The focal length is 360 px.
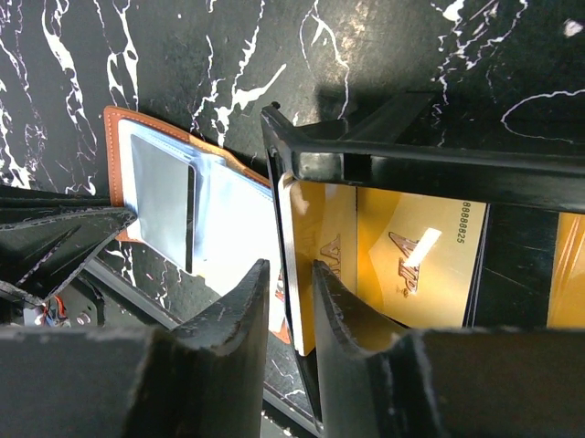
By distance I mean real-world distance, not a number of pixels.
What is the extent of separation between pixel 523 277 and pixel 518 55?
90 millimetres

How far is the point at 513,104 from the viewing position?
0.426ft

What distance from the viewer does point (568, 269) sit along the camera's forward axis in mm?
139

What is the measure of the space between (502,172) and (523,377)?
51 mm

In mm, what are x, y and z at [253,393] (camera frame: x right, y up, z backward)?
(-12, -48, -100)

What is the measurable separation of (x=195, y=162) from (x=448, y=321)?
0.15 meters

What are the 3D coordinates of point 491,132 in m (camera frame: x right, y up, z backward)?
(0.074, 0.034, -0.136)

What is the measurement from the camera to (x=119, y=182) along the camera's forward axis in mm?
238

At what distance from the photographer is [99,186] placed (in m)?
0.27

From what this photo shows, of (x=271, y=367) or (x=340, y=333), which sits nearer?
(x=340, y=333)

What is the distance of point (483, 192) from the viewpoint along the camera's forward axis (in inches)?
2.96

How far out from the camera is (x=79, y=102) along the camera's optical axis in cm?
23.9

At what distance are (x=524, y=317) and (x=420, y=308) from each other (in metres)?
0.04

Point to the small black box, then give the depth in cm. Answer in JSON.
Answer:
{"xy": [411, 160], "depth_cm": 7.9}

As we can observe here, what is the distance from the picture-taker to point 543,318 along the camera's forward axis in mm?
156

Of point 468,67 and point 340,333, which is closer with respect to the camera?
point 340,333

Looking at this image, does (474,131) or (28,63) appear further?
(28,63)

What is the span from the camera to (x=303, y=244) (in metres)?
0.13
